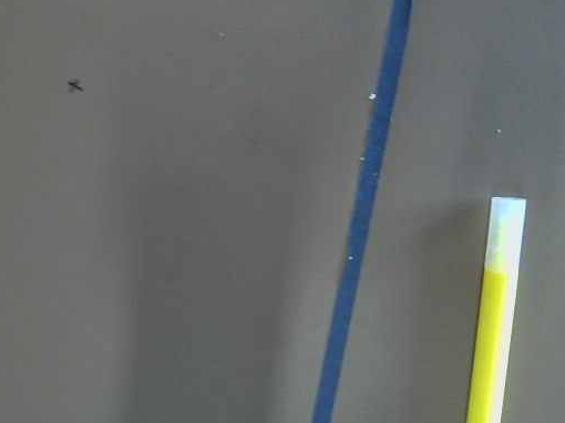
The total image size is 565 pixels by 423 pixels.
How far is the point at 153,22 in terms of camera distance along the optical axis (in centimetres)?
26.8

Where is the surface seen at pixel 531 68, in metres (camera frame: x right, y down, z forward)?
(0.119, -0.068, 0.248)

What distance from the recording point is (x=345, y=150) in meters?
0.263

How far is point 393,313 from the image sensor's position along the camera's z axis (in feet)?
0.880

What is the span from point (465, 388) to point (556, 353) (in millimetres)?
48

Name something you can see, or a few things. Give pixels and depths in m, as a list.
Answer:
- yellow pen (493, 328): 0.257 m

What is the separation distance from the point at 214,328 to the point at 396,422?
0.111 meters

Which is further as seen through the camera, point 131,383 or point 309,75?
point 131,383

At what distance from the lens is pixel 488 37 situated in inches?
9.82

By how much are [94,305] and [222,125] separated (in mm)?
125

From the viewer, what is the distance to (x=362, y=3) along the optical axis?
255 millimetres

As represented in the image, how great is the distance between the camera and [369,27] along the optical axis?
0.839 feet

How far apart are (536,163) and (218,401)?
20.9 centimetres

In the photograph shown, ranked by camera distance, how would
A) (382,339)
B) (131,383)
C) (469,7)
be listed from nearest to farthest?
(469,7) → (382,339) → (131,383)

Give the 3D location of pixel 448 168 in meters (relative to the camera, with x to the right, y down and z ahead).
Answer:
(0.082, -0.021, 0.258)

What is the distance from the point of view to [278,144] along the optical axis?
0.875 ft

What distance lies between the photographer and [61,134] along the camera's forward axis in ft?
0.921

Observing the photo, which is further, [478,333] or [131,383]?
[131,383]
